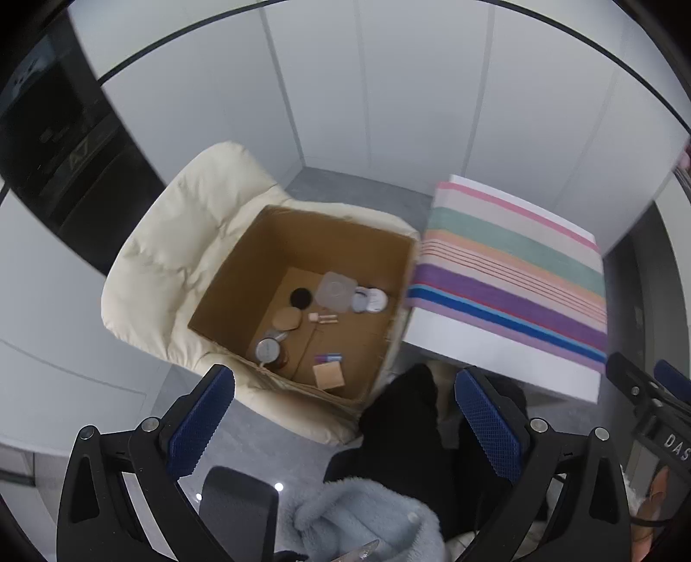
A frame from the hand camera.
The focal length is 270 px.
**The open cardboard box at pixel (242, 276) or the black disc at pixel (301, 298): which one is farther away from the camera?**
the black disc

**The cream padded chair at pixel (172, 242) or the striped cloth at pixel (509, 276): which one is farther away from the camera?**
the striped cloth

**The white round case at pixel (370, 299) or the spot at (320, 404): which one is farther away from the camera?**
the white round case at pixel (370, 299)

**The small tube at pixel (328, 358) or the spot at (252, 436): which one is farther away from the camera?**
the spot at (252, 436)

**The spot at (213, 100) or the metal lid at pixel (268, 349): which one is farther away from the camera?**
the spot at (213, 100)

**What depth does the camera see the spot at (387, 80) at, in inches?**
~31 in

